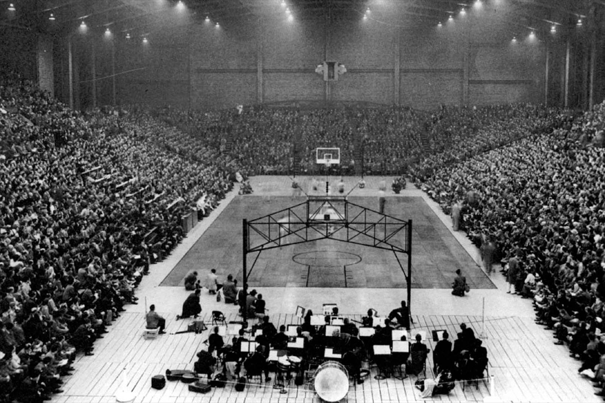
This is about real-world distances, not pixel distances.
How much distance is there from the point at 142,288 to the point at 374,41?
53.8 meters

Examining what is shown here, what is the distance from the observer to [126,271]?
27.4 m

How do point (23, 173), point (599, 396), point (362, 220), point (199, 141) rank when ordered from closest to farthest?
1. point (599, 396)
2. point (23, 173)
3. point (362, 220)
4. point (199, 141)

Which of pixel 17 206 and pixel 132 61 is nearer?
pixel 17 206

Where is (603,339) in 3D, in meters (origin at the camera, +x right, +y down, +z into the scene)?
(7.73, 3.56, 19.33)

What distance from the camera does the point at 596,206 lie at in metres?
28.9

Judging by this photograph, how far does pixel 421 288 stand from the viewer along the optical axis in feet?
93.8

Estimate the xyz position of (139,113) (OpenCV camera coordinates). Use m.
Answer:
(-15.44, -8.37, 71.12)

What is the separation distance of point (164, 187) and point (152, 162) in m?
6.84

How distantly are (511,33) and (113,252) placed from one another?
55517 mm

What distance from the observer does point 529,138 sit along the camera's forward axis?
54625 mm

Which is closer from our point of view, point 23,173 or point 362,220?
point 23,173

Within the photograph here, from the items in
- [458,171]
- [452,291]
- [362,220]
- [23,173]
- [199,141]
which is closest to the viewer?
[452,291]

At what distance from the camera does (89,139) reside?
161 ft

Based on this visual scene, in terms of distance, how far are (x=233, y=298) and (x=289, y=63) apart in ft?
178

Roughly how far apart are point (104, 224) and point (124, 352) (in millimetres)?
10755

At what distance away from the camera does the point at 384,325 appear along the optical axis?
23203mm

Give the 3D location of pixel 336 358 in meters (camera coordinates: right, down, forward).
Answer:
(0.88, 4.04, 19.31)

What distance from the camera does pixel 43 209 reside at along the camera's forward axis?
3058 centimetres

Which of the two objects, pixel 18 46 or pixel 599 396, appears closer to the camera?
pixel 599 396

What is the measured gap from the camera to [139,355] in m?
21.2

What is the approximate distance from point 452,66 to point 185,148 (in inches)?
1179

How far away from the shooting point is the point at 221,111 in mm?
75062
